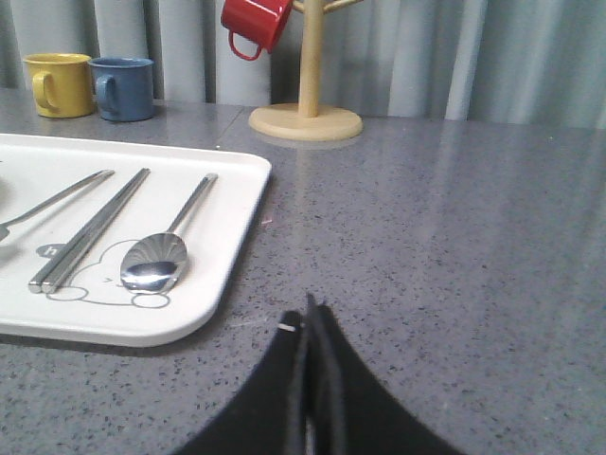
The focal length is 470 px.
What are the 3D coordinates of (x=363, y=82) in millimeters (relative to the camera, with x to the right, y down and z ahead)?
(93, -198, 693)

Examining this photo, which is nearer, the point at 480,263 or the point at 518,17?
the point at 480,263

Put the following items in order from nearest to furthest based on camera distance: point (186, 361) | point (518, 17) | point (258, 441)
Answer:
point (258, 441)
point (186, 361)
point (518, 17)

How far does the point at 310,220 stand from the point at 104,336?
0.598 ft

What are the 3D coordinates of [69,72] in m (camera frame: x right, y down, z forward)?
(-0.279, -0.174, 0.569)

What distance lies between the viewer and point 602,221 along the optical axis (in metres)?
0.389

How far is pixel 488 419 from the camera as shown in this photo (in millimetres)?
199

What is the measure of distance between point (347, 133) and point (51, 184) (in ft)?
1.094

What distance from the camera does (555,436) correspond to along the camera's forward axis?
193 mm

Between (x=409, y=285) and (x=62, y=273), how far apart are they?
0.205 meters

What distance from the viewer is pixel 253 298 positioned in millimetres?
267

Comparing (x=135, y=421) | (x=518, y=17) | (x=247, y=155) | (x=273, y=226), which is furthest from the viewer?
(x=518, y=17)

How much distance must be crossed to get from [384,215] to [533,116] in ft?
1.431

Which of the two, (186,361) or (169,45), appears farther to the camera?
(169,45)

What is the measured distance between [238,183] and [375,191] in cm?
12.4

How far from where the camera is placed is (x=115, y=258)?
0.296m

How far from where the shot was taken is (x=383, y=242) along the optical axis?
1.099 ft

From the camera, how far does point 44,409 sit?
0.193 m

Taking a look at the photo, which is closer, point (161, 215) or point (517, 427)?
point (517, 427)

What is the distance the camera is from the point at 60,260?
0.926ft

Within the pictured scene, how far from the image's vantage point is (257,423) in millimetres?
69

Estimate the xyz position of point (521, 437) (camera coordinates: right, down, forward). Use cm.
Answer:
(9.0, 9.0, 19.1)

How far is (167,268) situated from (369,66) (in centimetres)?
50.8
